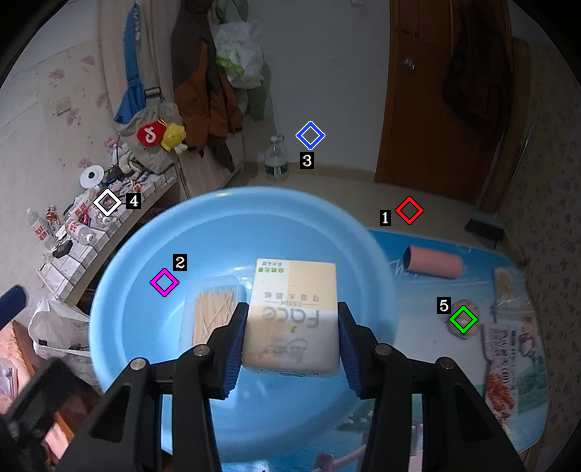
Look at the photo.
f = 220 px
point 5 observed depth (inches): 7
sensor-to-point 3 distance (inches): 54
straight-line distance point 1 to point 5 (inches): 49
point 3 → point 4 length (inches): 50
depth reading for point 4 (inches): 26
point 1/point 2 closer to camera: point 2
